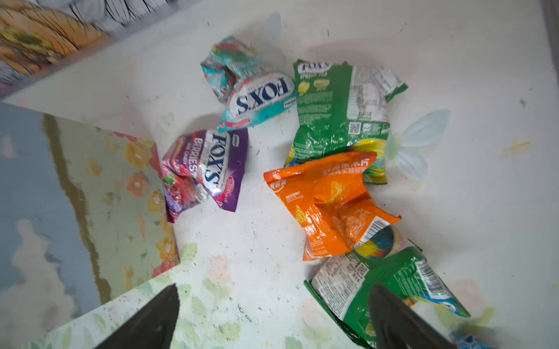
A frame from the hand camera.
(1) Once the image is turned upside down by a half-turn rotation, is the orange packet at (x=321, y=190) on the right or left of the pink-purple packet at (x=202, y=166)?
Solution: left
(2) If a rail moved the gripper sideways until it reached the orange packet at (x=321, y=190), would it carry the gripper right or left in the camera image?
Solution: right
